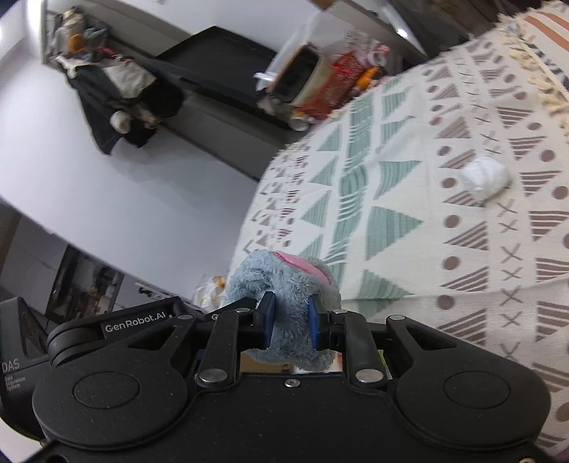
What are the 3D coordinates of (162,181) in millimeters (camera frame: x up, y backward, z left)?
(316, -1444, 781)

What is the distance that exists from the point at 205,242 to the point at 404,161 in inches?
55.61

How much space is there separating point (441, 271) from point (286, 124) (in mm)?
726

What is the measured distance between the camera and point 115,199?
1.25 m

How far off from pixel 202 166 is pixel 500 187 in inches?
65.86

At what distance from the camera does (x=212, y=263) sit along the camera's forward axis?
1547mm

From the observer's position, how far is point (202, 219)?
1.56m

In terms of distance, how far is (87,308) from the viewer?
2.21 m

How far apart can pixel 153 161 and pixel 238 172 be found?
0.59 metres

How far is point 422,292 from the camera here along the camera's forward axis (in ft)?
0.73

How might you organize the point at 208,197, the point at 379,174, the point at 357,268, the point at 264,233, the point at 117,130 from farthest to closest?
the point at 208,197 → the point at 117,130 → the point at 264,233 → the point at 379,174 → the point at 357,268

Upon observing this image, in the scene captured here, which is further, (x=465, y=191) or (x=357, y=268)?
(x=357, y=268)

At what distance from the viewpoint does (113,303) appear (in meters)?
2.08

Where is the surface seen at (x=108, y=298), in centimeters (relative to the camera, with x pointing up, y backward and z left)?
(-62.4, -209.7, 179.7)

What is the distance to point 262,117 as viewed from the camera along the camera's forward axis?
789 mm

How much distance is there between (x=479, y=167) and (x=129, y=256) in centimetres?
153.3

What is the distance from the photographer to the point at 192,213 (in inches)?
60.30

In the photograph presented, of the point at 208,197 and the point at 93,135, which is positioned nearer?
the point at 93,135

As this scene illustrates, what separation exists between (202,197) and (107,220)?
0.61 m

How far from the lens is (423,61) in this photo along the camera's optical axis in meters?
0.51

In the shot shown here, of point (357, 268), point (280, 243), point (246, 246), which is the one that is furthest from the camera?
point (246, 246)

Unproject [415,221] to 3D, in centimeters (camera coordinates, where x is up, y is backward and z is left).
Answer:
(1.4, -26.4, -13.1)
